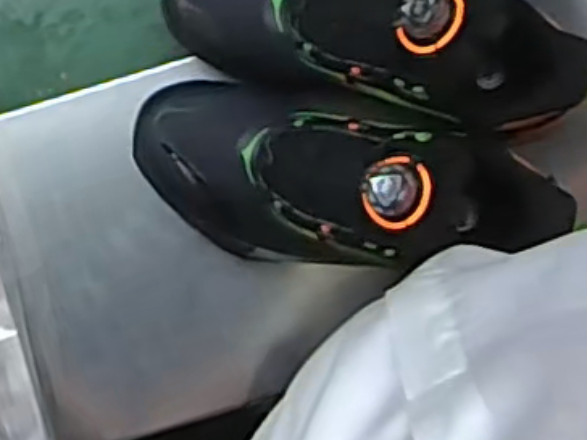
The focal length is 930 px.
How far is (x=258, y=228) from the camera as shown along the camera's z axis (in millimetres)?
580

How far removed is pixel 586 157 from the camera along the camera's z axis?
871 mm

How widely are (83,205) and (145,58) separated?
114mm

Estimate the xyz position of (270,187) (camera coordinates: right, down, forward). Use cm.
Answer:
(-1.4, -2.0, 56.0)

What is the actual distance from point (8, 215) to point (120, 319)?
11.0cm

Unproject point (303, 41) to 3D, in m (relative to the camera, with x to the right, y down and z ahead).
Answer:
(0.006, -0.107, 0.551)

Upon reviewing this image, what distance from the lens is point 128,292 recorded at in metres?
0.653

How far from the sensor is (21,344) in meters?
0.613

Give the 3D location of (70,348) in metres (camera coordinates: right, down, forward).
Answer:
(-0.155, 0.088, 0.657)

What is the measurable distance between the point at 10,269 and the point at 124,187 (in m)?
0.092

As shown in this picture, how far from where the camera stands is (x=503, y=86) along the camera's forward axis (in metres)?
0.597

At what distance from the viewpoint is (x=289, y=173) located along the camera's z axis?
0.555m

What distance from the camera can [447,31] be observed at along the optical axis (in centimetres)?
50.3

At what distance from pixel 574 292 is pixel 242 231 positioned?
0.291 m

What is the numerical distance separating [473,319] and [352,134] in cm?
21.6

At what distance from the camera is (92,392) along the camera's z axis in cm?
66.4

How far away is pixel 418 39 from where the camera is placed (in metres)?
0.507
